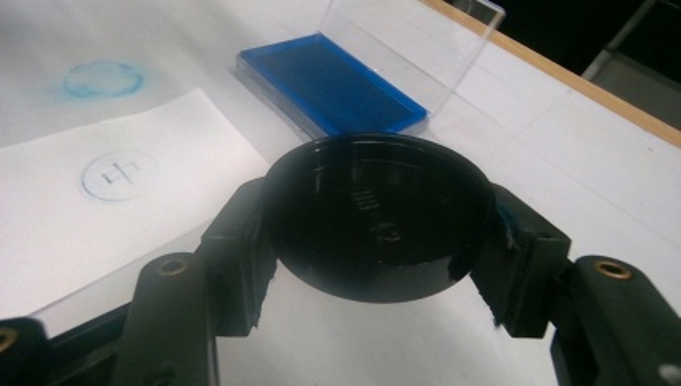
Of the spot at (x=593, y=169) and the round glossy black lid located at (x=378, y=211), the one in front from the camera's view is the round glossy black lid located at (x=378, y=211).
The depth at the spot at (x=92, y=74) is 25 centimetres.
The estimated depth of the spot at (x=466, y=114) from the camera is 31 centimetres.
Between the round glossy black lid located at (x=378, y=211) and the spot at (x=593, y=169), the distance is 27 centimetres.
Taking depth into account, the spot at (x=92, y=74) and the spot at (x=20, y=283) are 16 centimetres apart.
Between the spot at (x=137, y=78) and the spot at (x=182, y=36), the one lying at greater depth is the spot at (x=182, y=36).
From the spot at (x=137, y=78) to the spot at (x=182, y=36) it is 7 centimetres.
